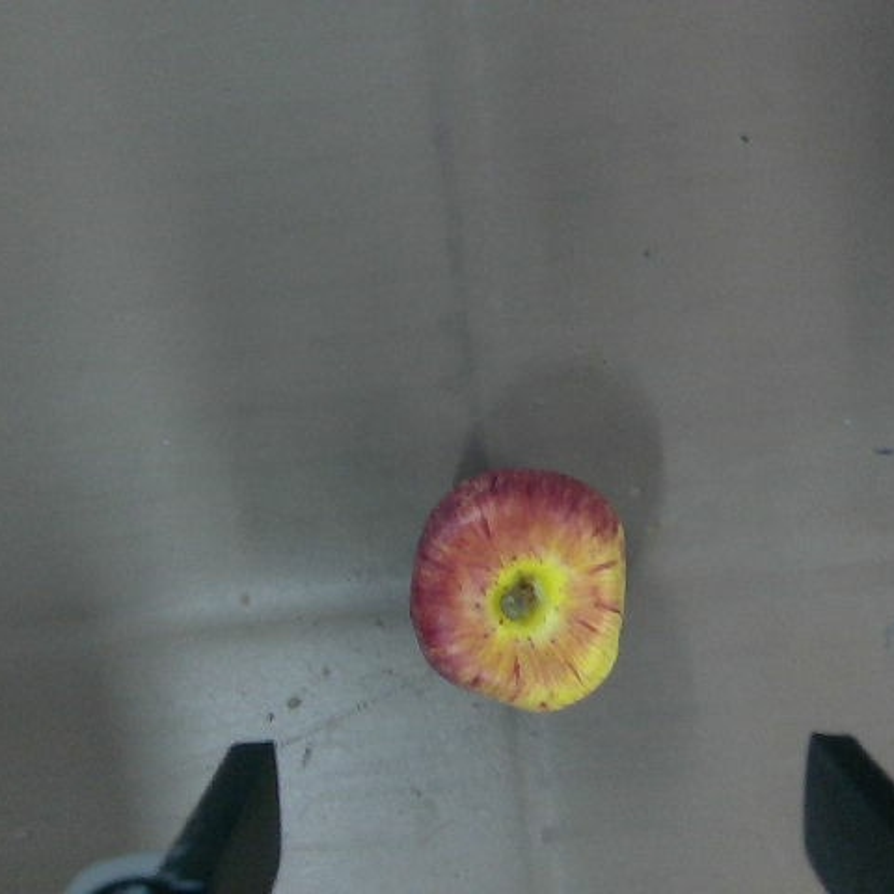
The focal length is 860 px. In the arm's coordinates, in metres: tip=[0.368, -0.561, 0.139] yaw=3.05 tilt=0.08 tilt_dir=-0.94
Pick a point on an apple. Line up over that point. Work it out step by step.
Apple: pixel (520, 554)
Spot straight below the gripper: (533, 659)
Gap right in the image ≈ -0.003 m
Gap up in the image ≈ 0.028 m
Image right, in the arm's axes = (cos(yaw), sin(yaw)) = (cos(3.05), sin(3.05)) = (-0.996, 0.091)
Image up, in the arm's axes = (-sin(yaw), cos(yaw)) = (-0.091, -0.996)
Move = gap right · image right + gap up · image up = -0.003 · (-0.996, 0.091) + 0.028 · (-0.091, -0.996) = (0.000, -0.028) m
Goal = tip + move = (0.368, -0.561) + (0.000, -0.028) = (0.368, -0.589) m
Length of the move = √(0.000² + (-0.028)²) = 0.028 m
Already lined up (within 0.02 m)? 0.028 ≥ 0.02, so no
